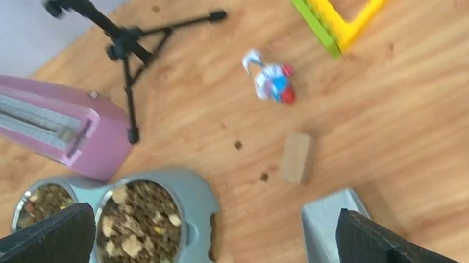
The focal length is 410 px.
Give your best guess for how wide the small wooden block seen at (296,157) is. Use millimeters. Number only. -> 31
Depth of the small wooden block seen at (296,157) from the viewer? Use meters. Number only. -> 0.411
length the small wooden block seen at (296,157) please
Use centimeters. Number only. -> 5.1
